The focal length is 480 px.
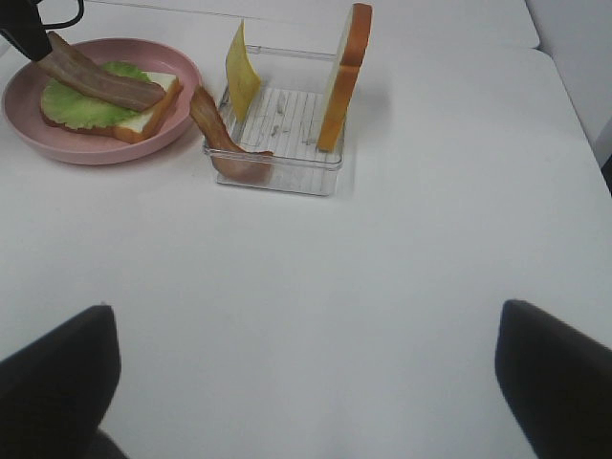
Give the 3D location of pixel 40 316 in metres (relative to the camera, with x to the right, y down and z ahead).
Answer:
(-0.209, 0.083, 0.380)

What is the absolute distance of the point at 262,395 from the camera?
349mm

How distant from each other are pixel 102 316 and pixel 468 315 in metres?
0.347

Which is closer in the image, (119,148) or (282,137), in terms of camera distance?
(119,148)

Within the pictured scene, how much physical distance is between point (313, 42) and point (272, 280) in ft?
1.283

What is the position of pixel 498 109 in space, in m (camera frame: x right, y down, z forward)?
(0.234, -0.125, 0.585)

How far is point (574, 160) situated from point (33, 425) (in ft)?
1.871

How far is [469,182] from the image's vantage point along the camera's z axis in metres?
0.501

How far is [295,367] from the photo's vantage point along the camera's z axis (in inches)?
14.29

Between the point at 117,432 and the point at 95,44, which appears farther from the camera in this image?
the point at 95,44

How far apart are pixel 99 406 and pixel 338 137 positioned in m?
0.423

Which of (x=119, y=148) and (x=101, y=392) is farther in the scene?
(x=119, y=148)

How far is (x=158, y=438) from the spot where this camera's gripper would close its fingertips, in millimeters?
260

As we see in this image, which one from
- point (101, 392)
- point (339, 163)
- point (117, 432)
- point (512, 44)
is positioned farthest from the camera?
point (512, 44)

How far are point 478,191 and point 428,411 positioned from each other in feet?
0.779

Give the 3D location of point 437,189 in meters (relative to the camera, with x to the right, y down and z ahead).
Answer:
(0.135, -0.023, 0.492)

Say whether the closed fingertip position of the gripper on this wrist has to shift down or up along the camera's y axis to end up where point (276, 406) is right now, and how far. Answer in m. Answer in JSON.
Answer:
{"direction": "down", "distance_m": 0.108}

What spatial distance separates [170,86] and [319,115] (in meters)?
0.173

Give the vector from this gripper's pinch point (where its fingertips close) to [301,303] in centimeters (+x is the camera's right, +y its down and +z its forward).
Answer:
(-0.4, 4.5, 27.8)

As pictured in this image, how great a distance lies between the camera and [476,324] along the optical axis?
0.394 metres

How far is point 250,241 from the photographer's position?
438 millimetres

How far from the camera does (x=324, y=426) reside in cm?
33.7

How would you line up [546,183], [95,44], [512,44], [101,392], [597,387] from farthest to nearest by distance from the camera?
[512,44]
[95,44]
[546,183]
[101,392]
[597,387]

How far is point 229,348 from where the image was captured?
370 mm

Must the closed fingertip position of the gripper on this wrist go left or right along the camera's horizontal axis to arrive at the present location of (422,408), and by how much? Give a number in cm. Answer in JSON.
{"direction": "right", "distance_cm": 8.4}

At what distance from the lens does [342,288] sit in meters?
0.410

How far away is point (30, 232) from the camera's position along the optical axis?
0.432 metres
